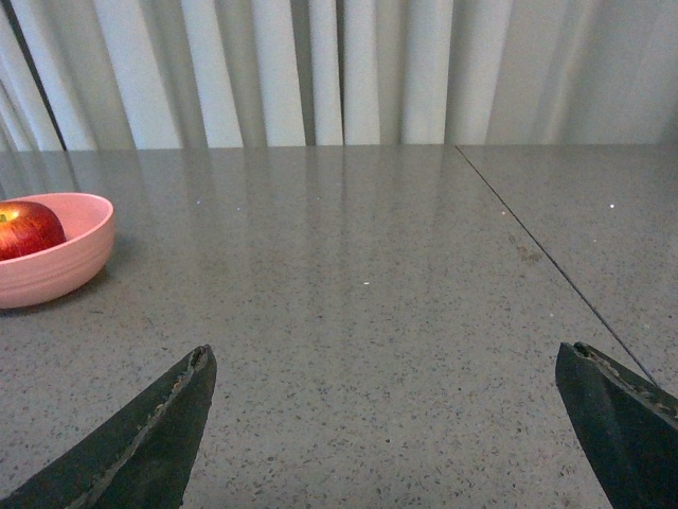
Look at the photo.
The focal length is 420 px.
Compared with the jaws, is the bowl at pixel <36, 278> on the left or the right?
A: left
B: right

A

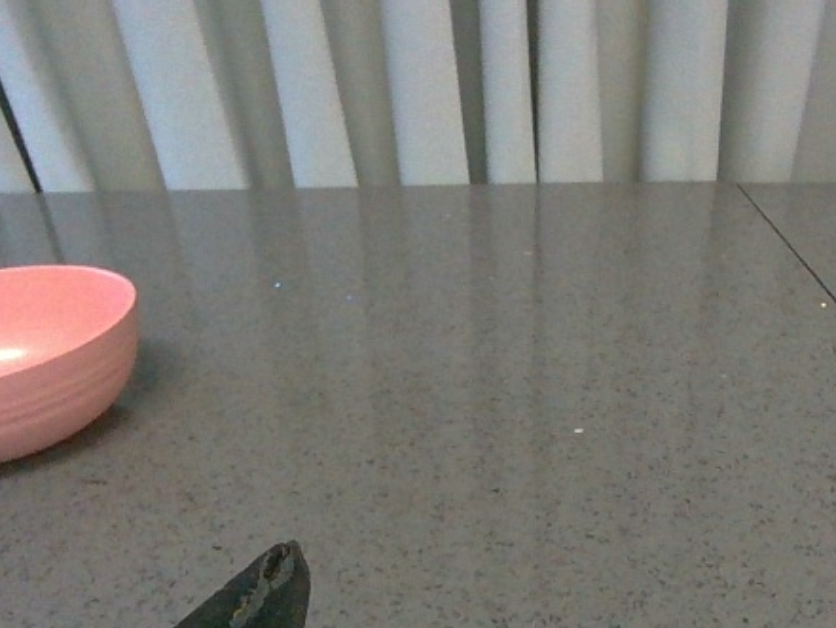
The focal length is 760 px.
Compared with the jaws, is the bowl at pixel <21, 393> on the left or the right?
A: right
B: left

B

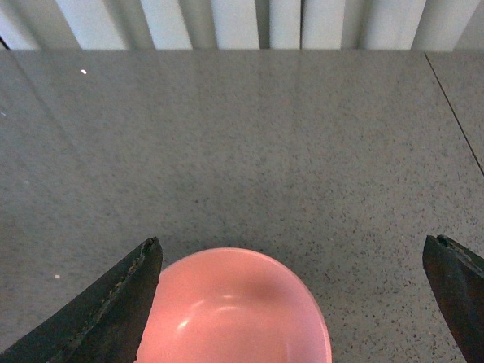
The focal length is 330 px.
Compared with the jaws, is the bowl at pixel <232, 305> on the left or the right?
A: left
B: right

A

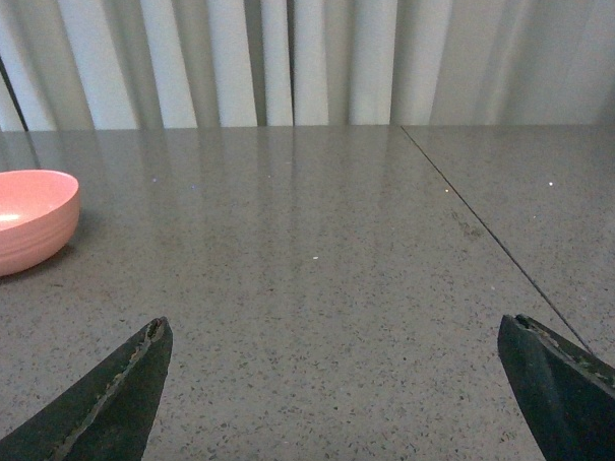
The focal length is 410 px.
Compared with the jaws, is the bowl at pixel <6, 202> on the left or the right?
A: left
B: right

A

